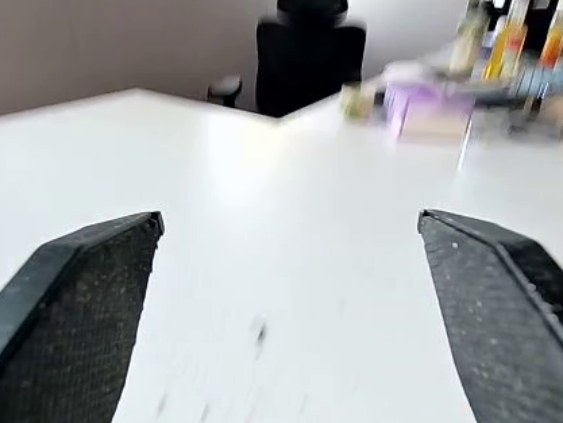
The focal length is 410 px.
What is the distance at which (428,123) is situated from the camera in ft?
1.831

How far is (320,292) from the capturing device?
0.267 meters

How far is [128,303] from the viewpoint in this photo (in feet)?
0.274

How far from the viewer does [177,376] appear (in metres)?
0.202

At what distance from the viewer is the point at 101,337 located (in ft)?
0.237

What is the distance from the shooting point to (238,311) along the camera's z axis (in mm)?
245

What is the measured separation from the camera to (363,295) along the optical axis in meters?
0.269

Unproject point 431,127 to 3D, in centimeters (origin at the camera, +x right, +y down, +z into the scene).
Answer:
(20.6, -11.6, 56.1)

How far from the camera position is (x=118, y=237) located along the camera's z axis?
7.9cm

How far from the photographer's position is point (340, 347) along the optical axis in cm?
22.7

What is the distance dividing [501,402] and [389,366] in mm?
161

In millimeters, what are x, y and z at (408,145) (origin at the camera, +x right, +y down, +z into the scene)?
(179, -94, 574)

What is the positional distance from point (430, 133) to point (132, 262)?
1.793 ft

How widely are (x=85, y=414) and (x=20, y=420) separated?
0.60 inches

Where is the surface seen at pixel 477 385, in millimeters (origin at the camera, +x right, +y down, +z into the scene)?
(34, 31, 74)

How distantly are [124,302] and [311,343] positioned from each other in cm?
16.3

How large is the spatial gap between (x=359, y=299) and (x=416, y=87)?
0.412 metres
